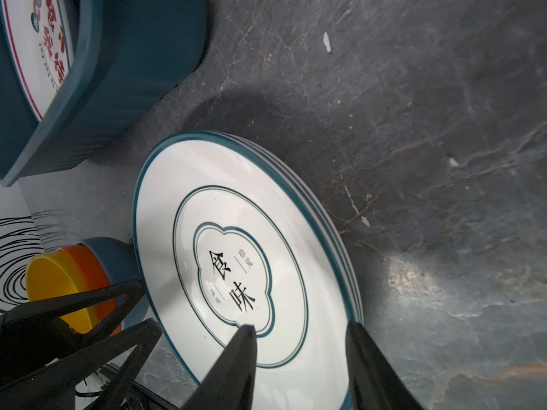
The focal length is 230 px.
Please report the distance between the fingertips and the plastic bin at [128, 71]. Report lengths in millimeters. About 154 mm.
